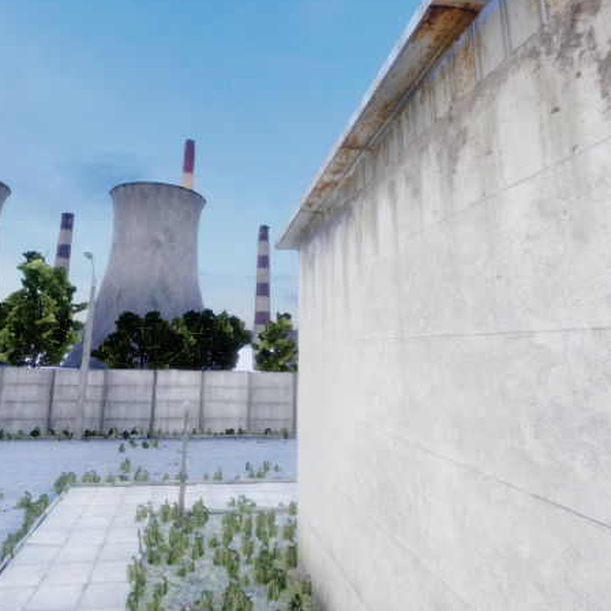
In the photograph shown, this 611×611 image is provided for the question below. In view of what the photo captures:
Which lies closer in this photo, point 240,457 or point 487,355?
point 487,355

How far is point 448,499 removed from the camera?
213 inches

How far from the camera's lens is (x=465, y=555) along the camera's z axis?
5.11 m

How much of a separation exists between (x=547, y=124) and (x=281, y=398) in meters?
25.8

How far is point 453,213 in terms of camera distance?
5234mm

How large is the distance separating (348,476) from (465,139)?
598 cm

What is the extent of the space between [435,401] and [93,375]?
24.4 metres

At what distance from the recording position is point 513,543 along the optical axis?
14.6 ft

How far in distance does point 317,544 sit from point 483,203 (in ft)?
26.8

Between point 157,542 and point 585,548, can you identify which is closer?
point 585,548

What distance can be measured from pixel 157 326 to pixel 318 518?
22.4 metres

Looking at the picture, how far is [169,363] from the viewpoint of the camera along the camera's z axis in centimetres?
3024

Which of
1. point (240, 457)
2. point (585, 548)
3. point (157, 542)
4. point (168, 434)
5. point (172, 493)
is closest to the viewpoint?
point (585, 548)

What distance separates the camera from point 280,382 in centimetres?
2837

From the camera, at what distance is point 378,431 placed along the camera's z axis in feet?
23.4

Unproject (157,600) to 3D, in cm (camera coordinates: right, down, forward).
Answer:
(-290, 558, 884)

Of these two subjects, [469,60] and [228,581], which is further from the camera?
[228,581]

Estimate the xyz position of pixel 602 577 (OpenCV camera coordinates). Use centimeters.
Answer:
(206, 188, 361)

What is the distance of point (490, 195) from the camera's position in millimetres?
4630

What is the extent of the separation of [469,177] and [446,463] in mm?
3220

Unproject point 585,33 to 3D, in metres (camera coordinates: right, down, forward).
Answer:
(2.22, -2.19, 3.52)

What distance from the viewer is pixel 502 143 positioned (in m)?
4.44

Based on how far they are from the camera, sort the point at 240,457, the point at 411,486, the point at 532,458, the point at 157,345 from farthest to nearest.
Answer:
the point at 157,345, the point at 240,457, the point at 411,486, the point at 532,458
